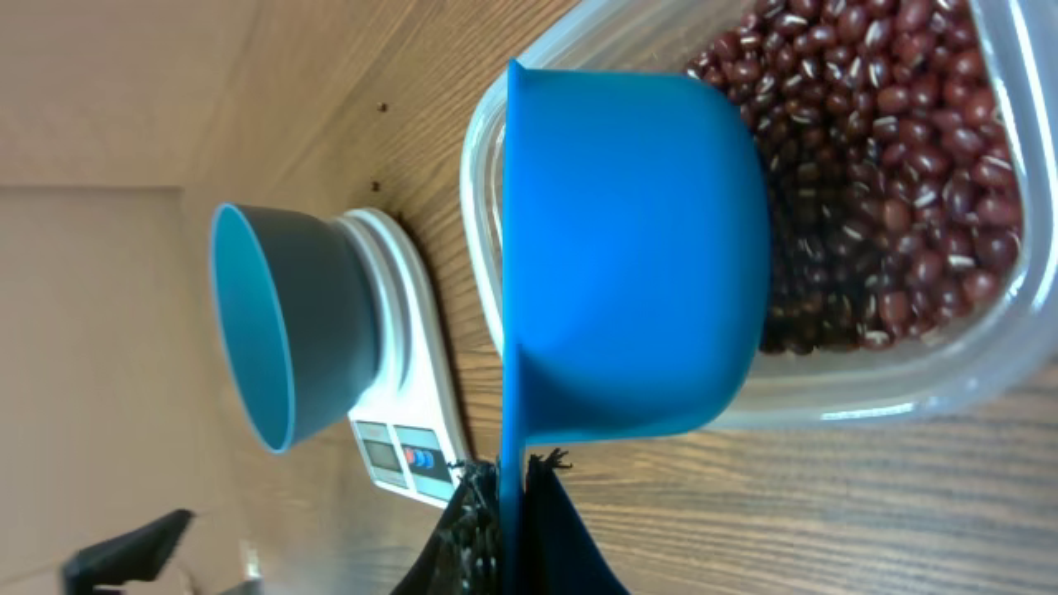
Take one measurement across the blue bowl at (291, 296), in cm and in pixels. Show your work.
True size ≈ 13.8 cm
Edge pixels: (270, 208), (322, 427)
Apparent size = sqrt((322 - 270)^2 + (427 - 208)^2) = 225 px
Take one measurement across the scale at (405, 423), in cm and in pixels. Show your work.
True size ≈ 21.5 cm
Edge pixels: (356, 211), (424, 500)
Apparent size = sqrt((424 - 356)^2 + (500 - 211)^2) = 297 px
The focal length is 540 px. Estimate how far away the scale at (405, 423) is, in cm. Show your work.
Distance from the camera = focal length * true size / apparent size = 540 * 21.5 / 297 = 39.1 cm
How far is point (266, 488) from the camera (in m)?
0.845
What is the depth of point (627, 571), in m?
0.268
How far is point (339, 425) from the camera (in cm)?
54.4
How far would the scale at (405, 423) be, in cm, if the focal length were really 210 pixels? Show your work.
Distance from the camera = focal length * true size / apparent size = 210 * 21.5 / 297 = 15.2 cm
